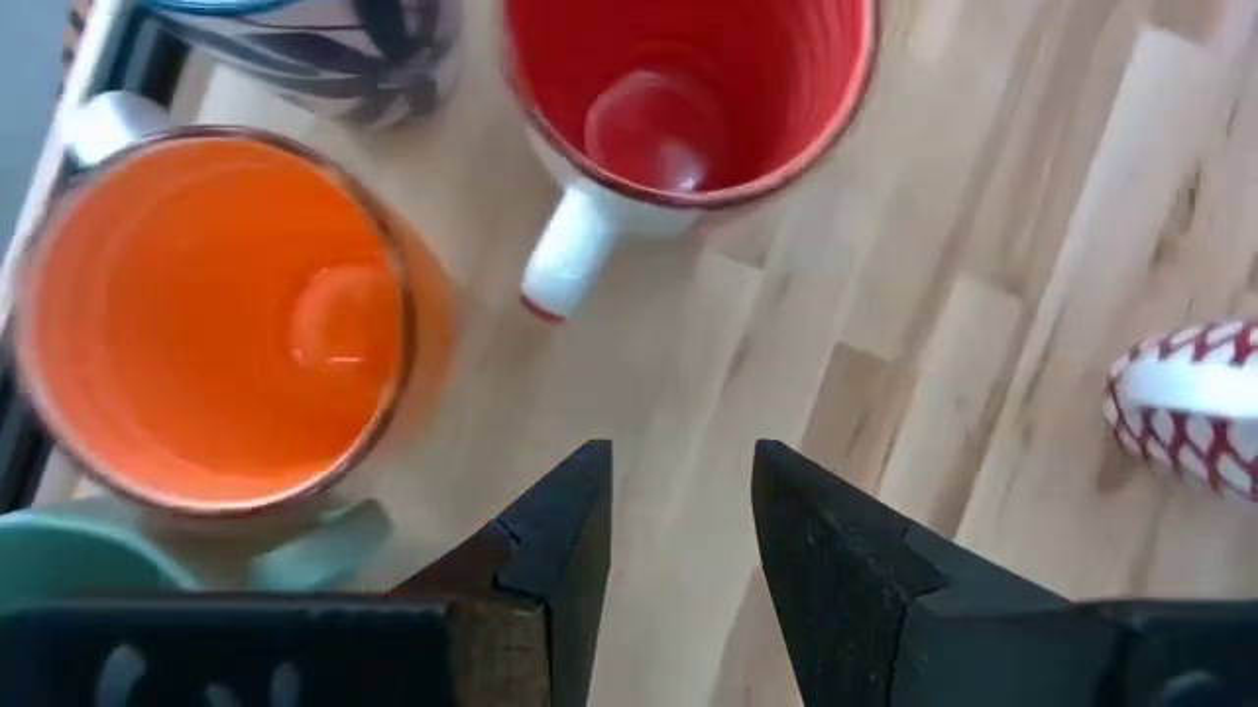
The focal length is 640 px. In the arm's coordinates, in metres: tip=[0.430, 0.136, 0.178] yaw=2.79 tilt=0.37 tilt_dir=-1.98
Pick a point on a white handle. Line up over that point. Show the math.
White handle: at (582, 228)
Where the gripper would land: (649, 409)
Error right in the picture ≈ -0.020 m
Error up in the picture ≈ 0.050 m
Picture right, in the arm's axes = (cos(yaw), sin(yaw)) = (cos(2.79), sin(2.79)) = (-0.939, 0.344)
Picture up, in the arm's axes = (-sin(yaw), cos(yaw)) = (-0.344, -0.939)
Move = error right × picture right + error up × picture up = -0.020 × (-0.939, 0.344) + 0.050 × (-0.344, -0.939) = (0.002, -0.054) m
Target = tip + move = (0.430, 0.136) + (0.002, -0.054) = (0.432, 0.082) m
Distance to move = √(0.002² + (-0.054)²) = 0.054 m
Lined up already (within 0.02 m)? 0.054 ≥ 0.02, so no
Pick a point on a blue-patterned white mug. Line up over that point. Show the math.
Blue-patterned white mug: at (356, 57)
Where the gripper would land: (649, 409)
Error right in the picture ≈ -0.079 m
Error up in the picture ≈ 0.098 m
Picture right, in the arm's axes = (cos(yaw), sin(yaw)) = (cos(2.79), sin(2.79)) = (-0.939, 0.344)
Picture up, in the arm's axes = (-sin(yaw), cos(yaw)) = (-0.344, -0.939)
Move = error right × picture right + error up × picture up = -0.079 × (-0.939, 0.344) + 0.098 × (-0.344, -0.939) = (0.040, -0.119) m
Target = tip + move = (0.430, 0.136) + (0.040, -0.119) = (0.470, 0.017) m
Distance to move = √(0.040² + (-0.119)²) = 0.126 m
Lined up already (within 0.02 m)? 0.126 ≥ 0.02, so no
